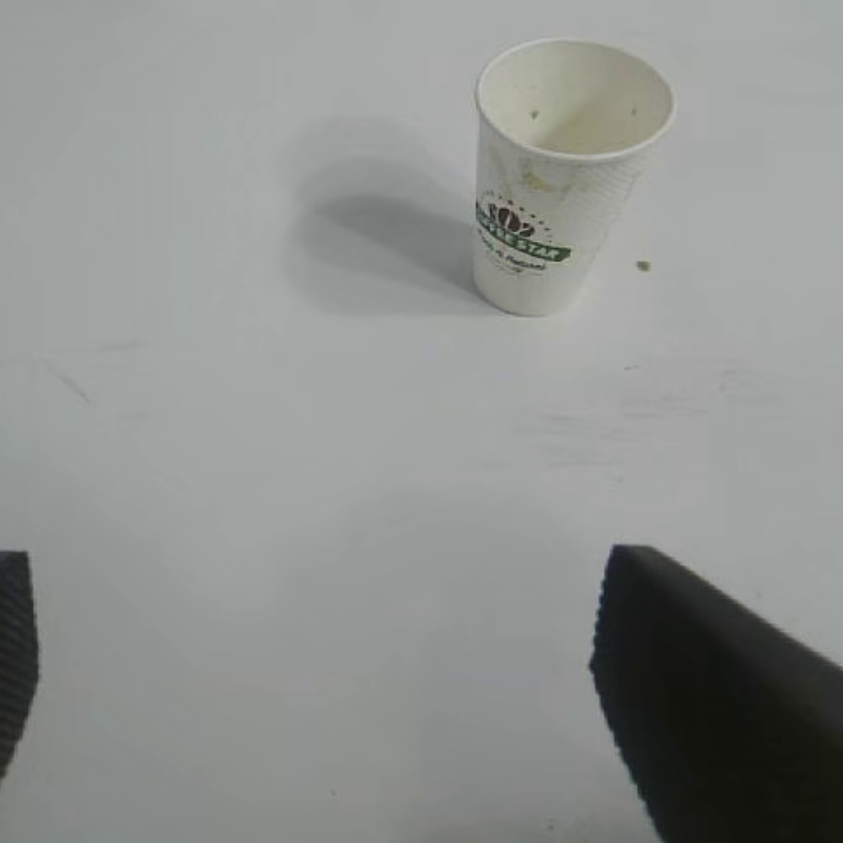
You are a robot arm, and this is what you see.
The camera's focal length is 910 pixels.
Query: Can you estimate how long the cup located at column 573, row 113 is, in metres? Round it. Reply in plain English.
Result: The real-world length of the cup located at column 573, row 113 comes to approximately 0.13 metres.
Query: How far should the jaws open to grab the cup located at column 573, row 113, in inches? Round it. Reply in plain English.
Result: A grasp on the cup located at column 573, row 113 requires a jaw opening of about 3 inches.
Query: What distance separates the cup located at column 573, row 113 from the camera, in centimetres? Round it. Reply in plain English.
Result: In camera coordinates, the cup located at column 573, row 113 has a depth of 44 centimetres.
